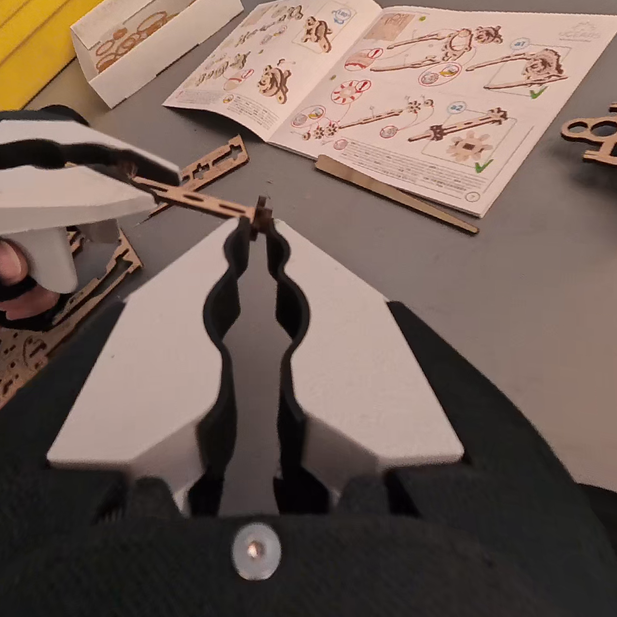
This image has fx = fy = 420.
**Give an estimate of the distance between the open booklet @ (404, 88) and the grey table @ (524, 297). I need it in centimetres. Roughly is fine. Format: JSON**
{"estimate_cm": 15}

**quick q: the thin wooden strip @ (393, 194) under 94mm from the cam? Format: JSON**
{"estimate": false}

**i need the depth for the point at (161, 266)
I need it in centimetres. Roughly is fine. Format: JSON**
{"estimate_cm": 27}

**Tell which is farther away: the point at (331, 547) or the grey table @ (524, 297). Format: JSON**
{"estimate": "grey table @ (524, 297)"}

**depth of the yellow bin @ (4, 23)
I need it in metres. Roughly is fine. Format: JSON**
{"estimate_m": 0.41}

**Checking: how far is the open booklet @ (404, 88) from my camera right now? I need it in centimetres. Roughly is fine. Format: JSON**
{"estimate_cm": 26}

